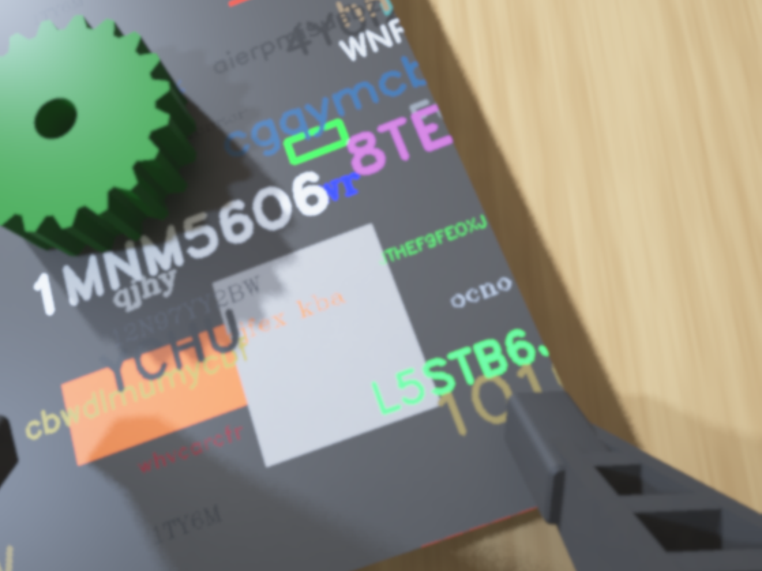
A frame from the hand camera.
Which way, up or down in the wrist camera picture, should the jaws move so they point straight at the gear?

up

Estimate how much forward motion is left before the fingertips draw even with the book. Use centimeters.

2 centimetres

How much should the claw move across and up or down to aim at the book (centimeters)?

1 centimetre left, 1 centimetre up

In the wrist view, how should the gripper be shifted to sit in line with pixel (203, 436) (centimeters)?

1 centimetre left, 1 centimetre down

